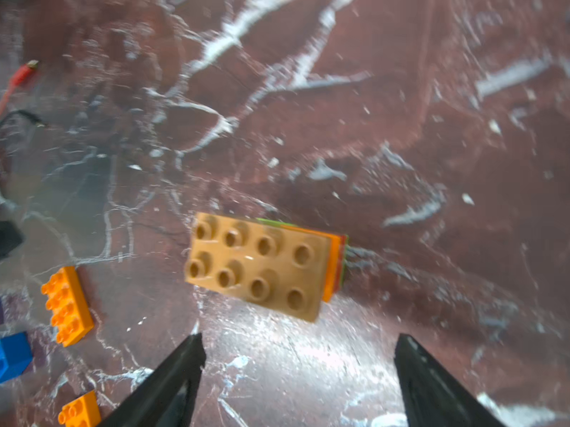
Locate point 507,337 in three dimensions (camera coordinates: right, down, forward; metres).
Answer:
(0.117, 0.061, 0.121)

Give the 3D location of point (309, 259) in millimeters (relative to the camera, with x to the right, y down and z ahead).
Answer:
(9, 17, 92)

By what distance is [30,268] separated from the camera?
0.29 m

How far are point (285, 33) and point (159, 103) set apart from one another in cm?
12.8

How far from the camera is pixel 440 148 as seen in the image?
0.14 meters

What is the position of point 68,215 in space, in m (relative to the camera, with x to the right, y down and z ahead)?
(-0.229, 0.002, 0.267)

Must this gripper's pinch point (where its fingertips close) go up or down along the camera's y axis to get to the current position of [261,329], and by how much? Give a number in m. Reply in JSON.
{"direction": "down", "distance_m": 0.029}

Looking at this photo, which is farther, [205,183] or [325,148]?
[205,183]

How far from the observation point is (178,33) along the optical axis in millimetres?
223

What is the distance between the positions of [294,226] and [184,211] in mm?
99

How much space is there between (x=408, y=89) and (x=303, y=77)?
73 millimetres

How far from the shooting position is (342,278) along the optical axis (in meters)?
0.15

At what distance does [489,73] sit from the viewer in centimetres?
13.0

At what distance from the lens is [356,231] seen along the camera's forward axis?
154mm

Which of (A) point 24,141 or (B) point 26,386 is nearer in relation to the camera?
(B) point 26,386

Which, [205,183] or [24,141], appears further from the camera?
[24,141]

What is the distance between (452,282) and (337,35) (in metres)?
0.17

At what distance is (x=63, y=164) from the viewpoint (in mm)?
275

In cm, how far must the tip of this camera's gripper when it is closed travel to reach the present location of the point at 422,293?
8.6

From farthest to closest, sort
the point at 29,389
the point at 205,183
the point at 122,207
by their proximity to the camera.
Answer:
the point at 29,389, the point at 122,207, the point at 205,183

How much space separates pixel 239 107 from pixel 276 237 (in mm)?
132

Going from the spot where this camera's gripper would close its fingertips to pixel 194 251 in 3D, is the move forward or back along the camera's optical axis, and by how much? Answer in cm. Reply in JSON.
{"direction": "forward", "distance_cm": 2.0}

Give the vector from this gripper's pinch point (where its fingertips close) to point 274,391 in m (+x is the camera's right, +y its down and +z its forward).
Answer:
(-0.012, 0.066, 0.073)

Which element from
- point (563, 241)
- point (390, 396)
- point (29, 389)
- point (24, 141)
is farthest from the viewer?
point (24, 141)

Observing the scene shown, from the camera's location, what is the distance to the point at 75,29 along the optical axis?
28.3cm

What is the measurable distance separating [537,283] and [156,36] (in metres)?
0.34

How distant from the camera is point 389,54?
152 mm
